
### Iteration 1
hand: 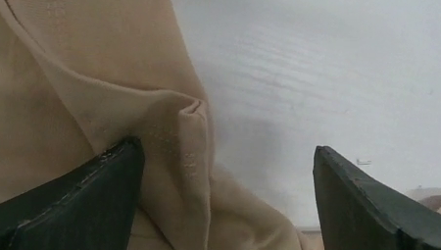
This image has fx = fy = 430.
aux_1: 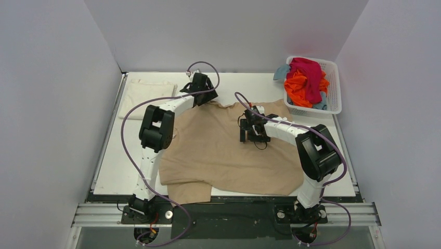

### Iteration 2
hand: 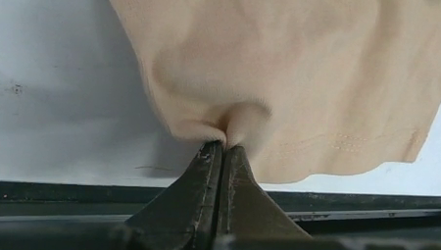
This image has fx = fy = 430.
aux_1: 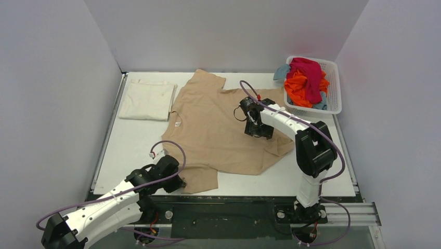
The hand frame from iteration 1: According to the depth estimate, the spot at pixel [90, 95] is 13 cm from the camera.
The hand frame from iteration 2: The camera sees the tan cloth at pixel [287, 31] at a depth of 16 cm.
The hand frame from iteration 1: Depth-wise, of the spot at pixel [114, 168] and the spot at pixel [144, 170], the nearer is the spot at pixel [114, 168].
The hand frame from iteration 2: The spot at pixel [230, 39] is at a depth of 15 cm.
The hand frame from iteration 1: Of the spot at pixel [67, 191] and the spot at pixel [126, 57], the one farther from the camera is the spot at pixel [126, 57].
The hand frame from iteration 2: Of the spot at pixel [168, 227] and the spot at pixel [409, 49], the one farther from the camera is the spot at pixel [409, 49].
